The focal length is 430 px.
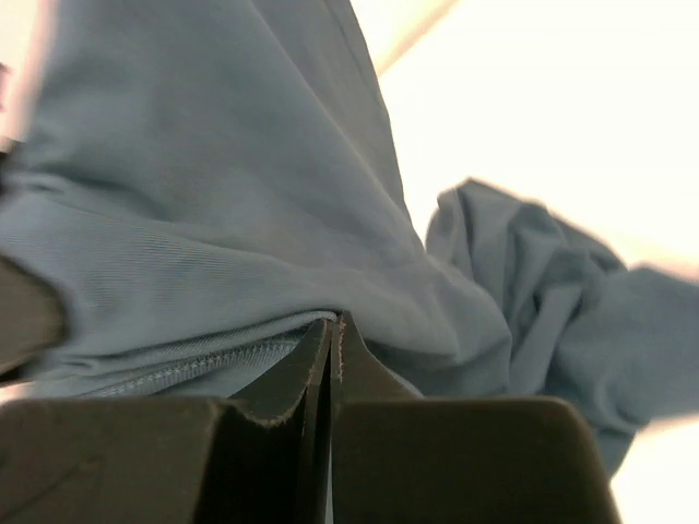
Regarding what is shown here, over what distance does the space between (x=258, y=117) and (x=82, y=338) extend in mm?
92

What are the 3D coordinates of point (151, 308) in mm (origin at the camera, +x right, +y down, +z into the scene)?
(-56, 12, 121)

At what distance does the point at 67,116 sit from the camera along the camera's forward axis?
11.8cm

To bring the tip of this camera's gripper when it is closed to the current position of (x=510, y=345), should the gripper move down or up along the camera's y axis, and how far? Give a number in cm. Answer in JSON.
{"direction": "down", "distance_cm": 3.6}

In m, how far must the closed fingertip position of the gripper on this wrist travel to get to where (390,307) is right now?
0.037

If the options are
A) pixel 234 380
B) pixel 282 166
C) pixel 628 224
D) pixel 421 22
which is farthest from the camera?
pixel 421 22

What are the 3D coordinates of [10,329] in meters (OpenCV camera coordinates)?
(-0.091, 0.017, 0.113)

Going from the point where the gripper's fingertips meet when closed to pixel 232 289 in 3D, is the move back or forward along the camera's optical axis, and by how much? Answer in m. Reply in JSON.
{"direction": "back", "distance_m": 0.018}

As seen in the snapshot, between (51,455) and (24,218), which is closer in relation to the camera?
(51,455)

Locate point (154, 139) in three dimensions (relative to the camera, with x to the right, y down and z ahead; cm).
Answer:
(-6.0, -3.9, 13.1)

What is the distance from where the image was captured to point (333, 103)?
0.199 m

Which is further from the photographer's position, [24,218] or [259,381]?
[24,218]

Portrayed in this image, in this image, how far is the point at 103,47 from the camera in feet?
0.396

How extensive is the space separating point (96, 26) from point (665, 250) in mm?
388

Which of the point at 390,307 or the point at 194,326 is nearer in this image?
the point at 194,326

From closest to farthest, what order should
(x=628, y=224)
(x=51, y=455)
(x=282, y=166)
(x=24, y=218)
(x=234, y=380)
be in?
(x=51, y=455)
(x=24, y=218)
(x=234, y=380)
(x=282, y=166)
(x=628, y=224)

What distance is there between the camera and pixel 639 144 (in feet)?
1.289

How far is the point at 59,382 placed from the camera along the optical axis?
0.122m

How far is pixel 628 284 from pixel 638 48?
0.318 m

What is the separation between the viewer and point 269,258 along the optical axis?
14.3cm

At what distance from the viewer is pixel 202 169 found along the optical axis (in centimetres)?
14.4

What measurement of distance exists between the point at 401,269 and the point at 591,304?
0.173 metres

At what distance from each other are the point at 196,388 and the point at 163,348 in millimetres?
17

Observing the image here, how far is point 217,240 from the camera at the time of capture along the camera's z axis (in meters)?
0.140

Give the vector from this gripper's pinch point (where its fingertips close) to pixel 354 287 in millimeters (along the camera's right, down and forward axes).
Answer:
(6, -10, 19)

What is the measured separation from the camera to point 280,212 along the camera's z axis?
0.541 feet

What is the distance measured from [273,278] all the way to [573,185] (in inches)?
14.36
